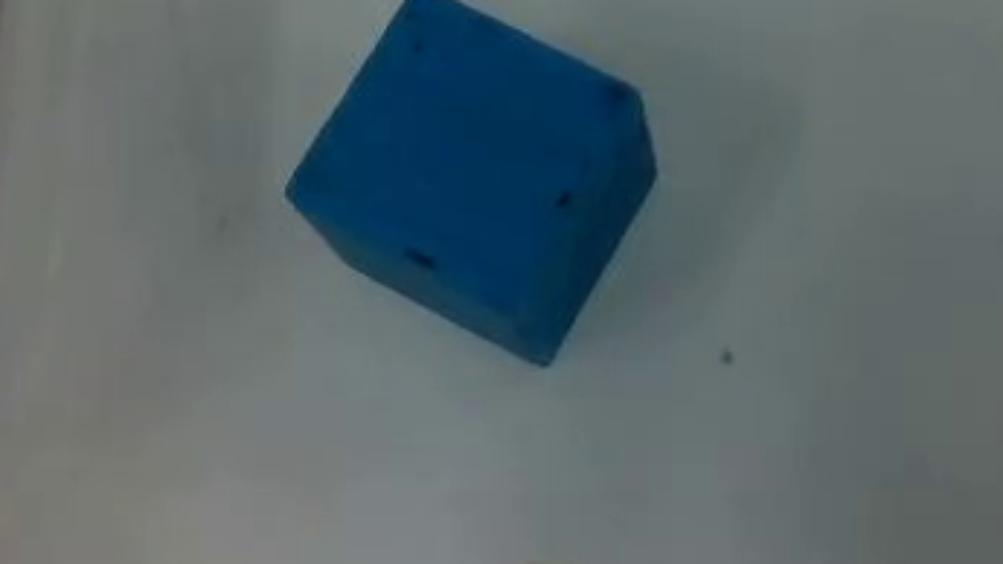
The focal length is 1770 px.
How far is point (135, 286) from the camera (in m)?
0.376
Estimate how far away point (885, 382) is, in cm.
35.7
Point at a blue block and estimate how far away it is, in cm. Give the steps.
Position in the image: (481, 167)
Edge pixels: (343, 97), (615, 243)
Size in the image = √((615 - 343)² + (243 - 97)²) = 309 px
Real size ≈ 6.1 cm
Distance from the camera = focal length · real size / size in the image = 1770 · 6.1 / 309 = 34.9 cm
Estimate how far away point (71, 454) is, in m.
0.364
